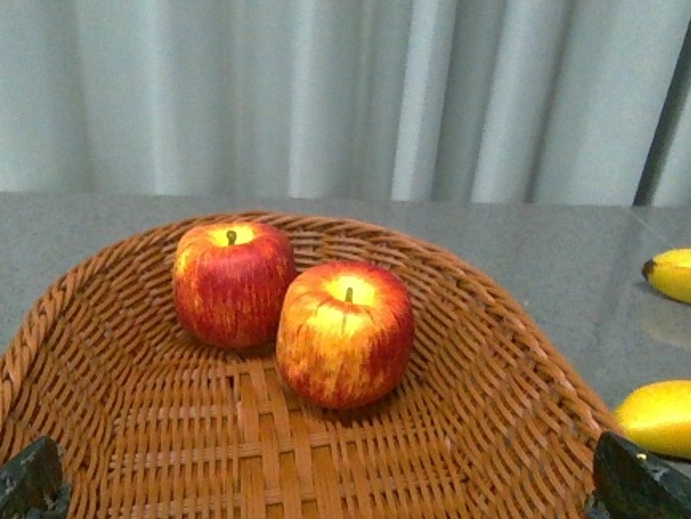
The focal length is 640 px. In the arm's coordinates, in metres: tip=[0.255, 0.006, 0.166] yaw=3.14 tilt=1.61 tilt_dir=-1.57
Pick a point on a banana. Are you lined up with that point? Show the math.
Banana: pixel (690, 275)
Where the gripper would land if lowered straight down: below the image
Offset right in the image ~ 0.294 m
Offset up in the image ~ 0.318 m
Image right, in the arm's axes = (cos(yaw), sin(yaw)) = (cos(3.14), sin(3.14)) = (-1.000, 0.002)
Image up, in the arm's axes = (-sin(yaw), cos(yaw)) = (-0.002, -1.000)
Move = offset right * image right + offset up * image up = 0.294 * (-1.000, 0.002) + 0.318 * (-0.002, -1.000) = (-0.295, -0.317) m
Goal = tip + move = (0.255, 0.006) + (-0.295, -0.317) = (-0.040, -0.311) m
Distance to move = sqrt((-0.295)**2 + (-0.317)**2) = 0.433 m
Lined up (within 0.02 m)? 0.433 >= 0.02, so no
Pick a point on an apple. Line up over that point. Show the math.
Apple: pixel (345, 339)
Where the gripper would land if lowered straight down: below the image
Offset right in the image ~ 0.031 m
Offset up in the image ~ 0.164 m
Image right, in the arm's axes = (cos(yaw), sin(yaw)) = (cos(3.14), sin(3.14)) = (-1.000, 0.002)
Image up, in the arm's axes = (-sin(yaw), cos(yaw)) = (-0.002, -1.000)
Move = offset right * image right + offset up * image up = 0.031 * (-1.000, 0.002) + 0.164 * (-0.002, -1.000) = (-0.031, -0.164) m
Goal = tip + move = (0.255, 0.006) + (-0.031, -0.164) = (0.224, -0.158) m
Distance to move = sqrt((-0.031)**2 + (-0.164)**2) = 0.167 m
Lined up before moving (within 0.02 m)? 0.167 >= 0.02, so no
